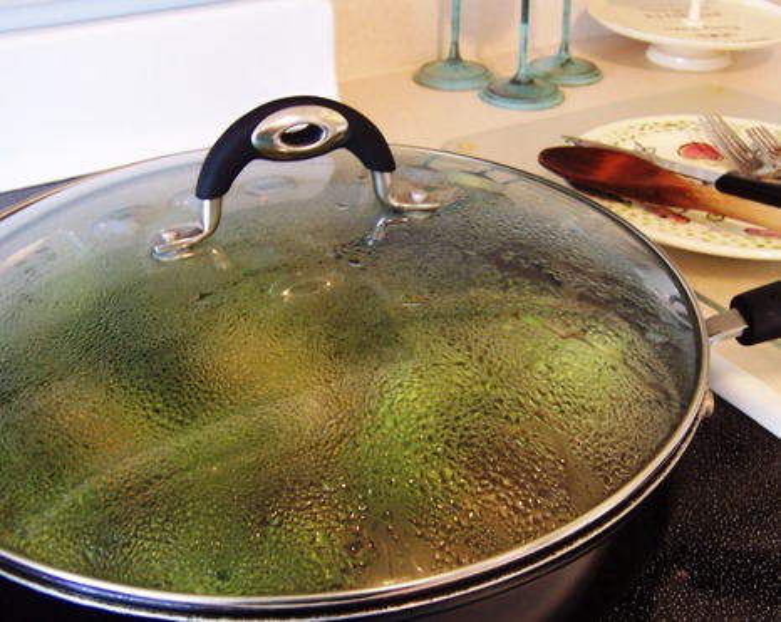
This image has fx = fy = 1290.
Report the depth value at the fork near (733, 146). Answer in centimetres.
The camera is 83.3 centimetres from the fork near (733, 146).

